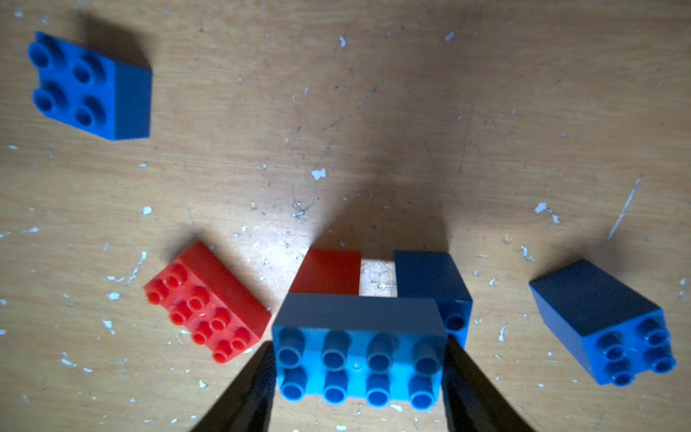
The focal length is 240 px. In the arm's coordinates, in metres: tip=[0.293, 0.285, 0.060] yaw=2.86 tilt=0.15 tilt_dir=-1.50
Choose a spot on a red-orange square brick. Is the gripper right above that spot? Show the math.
Red-orange square brick: at (207, 302)
Where the gripper would land: (350, 352)
Offset right in the picture ≈ -0.080 m
Offset up in the picture ≈ -0.007 m (measured in the arm's xy plane; from this camera angle, the point appears above the landing spot)
Picture right, in the arm's axes = (cos(yaw), sin(yaw)) = (cos(2.86), sin(2.86)) = (-0.961, 0.278)
Picture up, in the arm's axes = (-sin(yaw), cos(yaw)) = (-0.278, -0.961)
Move = offset right × picture right + offset up × picture up = -0.080 × (-0.961, 0.278) + (-0.007) × (-0.278, -0.961) = (0.079, -0.016) m
New position = tip + move = (0.293, 0.285) + (0.079, -0.016) = (0.372, 0.269) m
Length of the move = √(0.079² + (-0.016)²) = 0.081 m
Lined up (within 0.02 m)? 0.081 ≥ 0.02, so no
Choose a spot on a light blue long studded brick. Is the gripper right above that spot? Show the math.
Light blue long studded brick: at (358, 347)
Where the gripper would land: (350, 352)
Offset right in the picture ≈ 0.003 m
Offset up in the picture ≈ 0.014 m
Picture right, in the arm's axes = (cos(yaw), sin(yaw)) = (cos(2.86), sin(2.86)) = (-0.961, 0.278)
Picture up, in the arm's axes = (-sin(yaw), cos(yaw)) = (-0.278, -0.961)
Move = offset right × picture right + offset up × picture up = 0.003 × (-0.961, 0.278) + 0.014 × (-0.278, -0.961) = (-0.007, -0.013) m
New position = tip + move = (0.293, 0.285) + (-0.007, -0.013) = (0.286, 0.272) m
Length of the move = √((-0.007)² + (-0.013)²) = 0.015 m
Lined up (within 0.02 m)? 0.015 < 0.02, so yes
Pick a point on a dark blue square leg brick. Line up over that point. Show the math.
Dark blue square leg brick: at (428, 276)
Where the gripper would land: (350, 352)
Offset right in the picture ≈ 0.035 m
Offset up in the picture ≈ 0.016 m
Picture right, in the arm's axes = (cos(yaw), sin(yaw)) = (cos(2.86), sin(2.86)) = (-0.961, 0.278)
Picture up, in the arm's axes = (-sin(yaw), cos(yaw)) = (-0.278, -0.961)
Move = offset right × picture right + offset up × picture up = 0.035 × (-0.961, 0.278) + 0.016 × (-0.278, -0.961) = (-0.038, -0.006) m
New position = tip + move = (0.293, 0.285) + (-0.038, -0.006) = (0.255, 0.279) m
Length of the move = √((-0.038)² + (-0.006)²) = 0.038 m
Lined up before moving (within 0.02 m)? 0.038 ≥ 0.02, so no
